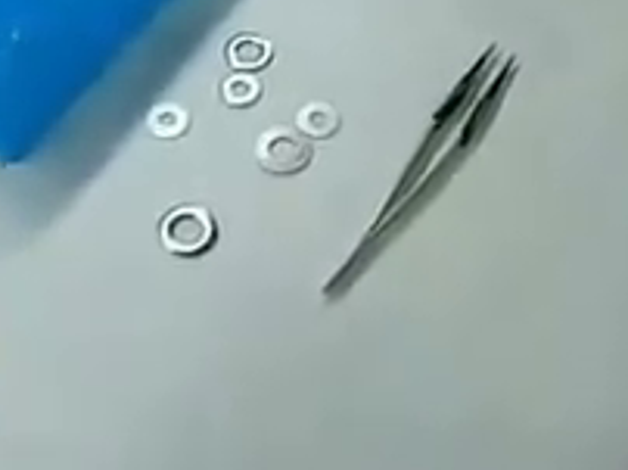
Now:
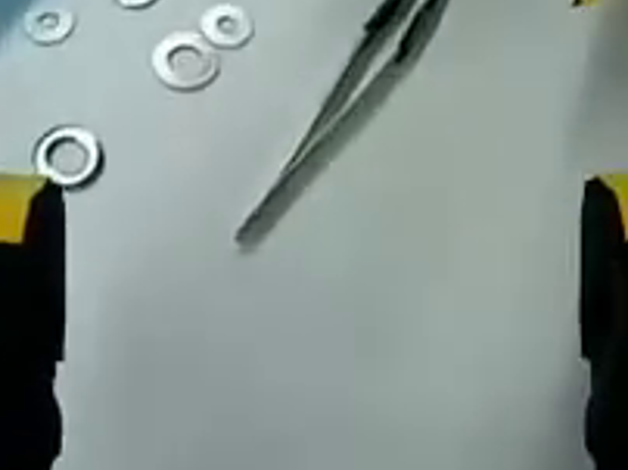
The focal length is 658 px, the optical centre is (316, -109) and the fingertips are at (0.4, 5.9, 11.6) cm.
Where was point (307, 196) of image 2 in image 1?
[386, 256]
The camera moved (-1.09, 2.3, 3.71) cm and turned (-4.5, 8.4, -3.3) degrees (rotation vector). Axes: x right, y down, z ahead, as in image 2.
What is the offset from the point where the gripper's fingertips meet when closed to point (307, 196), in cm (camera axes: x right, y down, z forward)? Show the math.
In image 1: (386, 256)
Lens distortion: too large to triangulate
Depth by eye ≈ 16.3 cm
Right of the camera ≈ -0.2 cm
Down from the camera ≈ 8.2 cm
From the fingertips = (right, down, depth) - fingertips = (-0.2, 8.2, 16.3) - (0.4, 5.9, 11.6) = (-0.6, 2.3, 4.7) cm
Between the fingers? no
